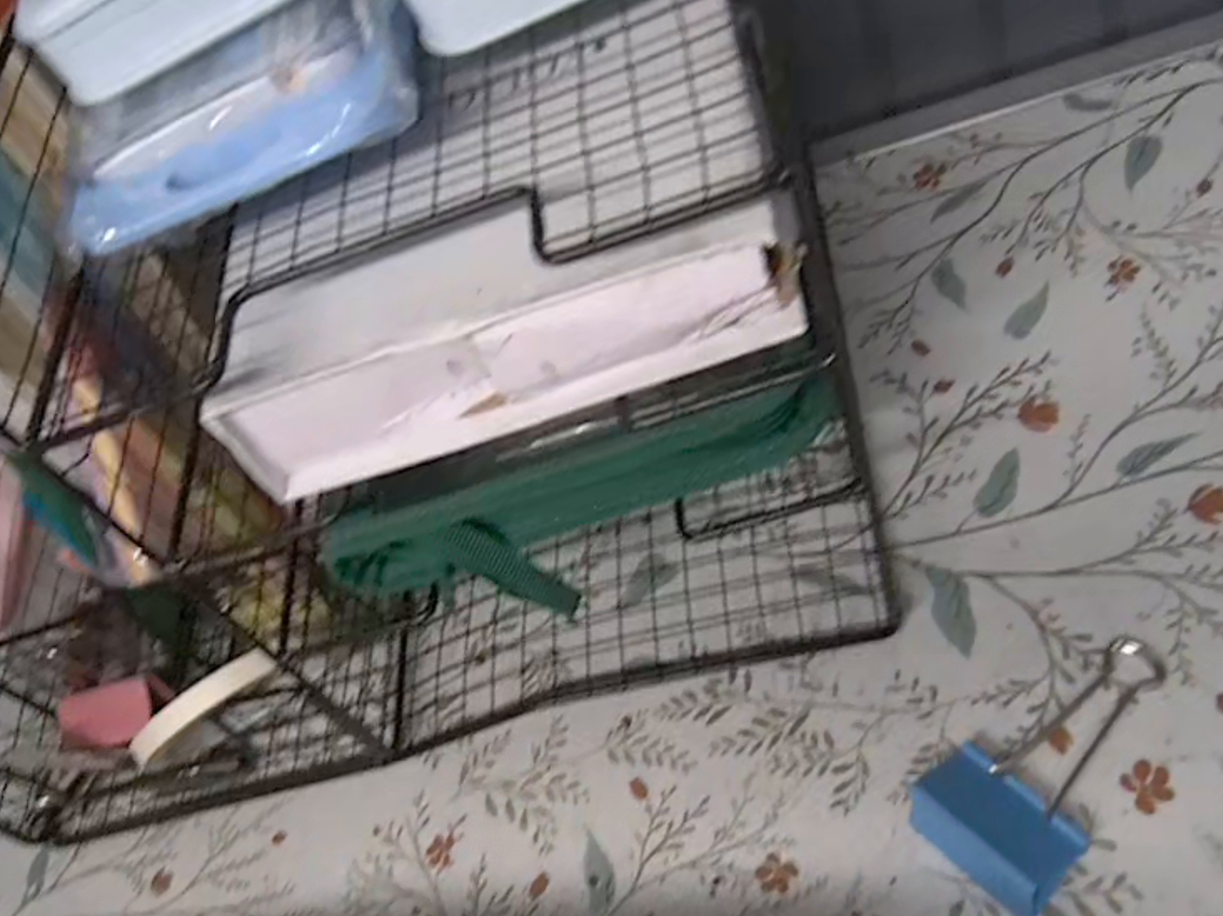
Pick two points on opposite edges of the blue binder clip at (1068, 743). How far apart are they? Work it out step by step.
Real size ≈ 10.1 cm
Opposite edges: (962, 868), (1148, 650)
Size in pixels = √((1148 - 962)² + (868 - 650)²) = 287 px
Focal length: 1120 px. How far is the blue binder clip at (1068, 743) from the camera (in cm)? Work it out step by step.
Distance = focal length · real size / size in pixels = 1120 · 10.1 / 287 = 39.4 cm
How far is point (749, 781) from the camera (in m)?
0.421
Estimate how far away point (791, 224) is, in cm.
29.7
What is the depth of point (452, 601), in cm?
50.5
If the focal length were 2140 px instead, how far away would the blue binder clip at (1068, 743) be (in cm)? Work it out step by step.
Distance = focal length · real size / size in pixels = 2140 · 10.1 / 287 = 75.3 cm
